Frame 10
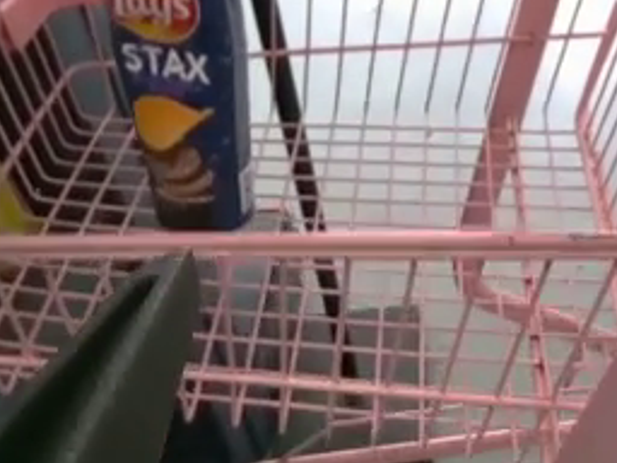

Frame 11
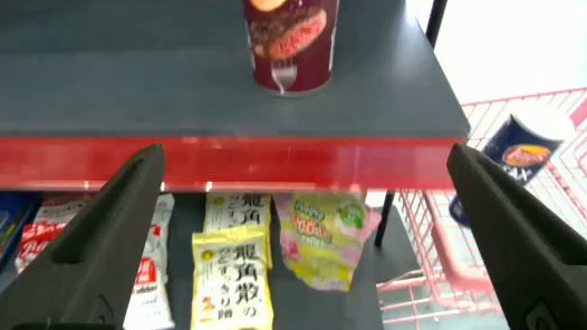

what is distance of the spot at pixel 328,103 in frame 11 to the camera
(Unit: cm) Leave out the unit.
28.0
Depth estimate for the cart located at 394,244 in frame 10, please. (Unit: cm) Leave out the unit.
30.0
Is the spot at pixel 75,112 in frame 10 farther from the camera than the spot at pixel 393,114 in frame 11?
yes
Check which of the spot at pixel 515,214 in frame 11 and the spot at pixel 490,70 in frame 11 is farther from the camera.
spot at pixel 490,70 in frame 11
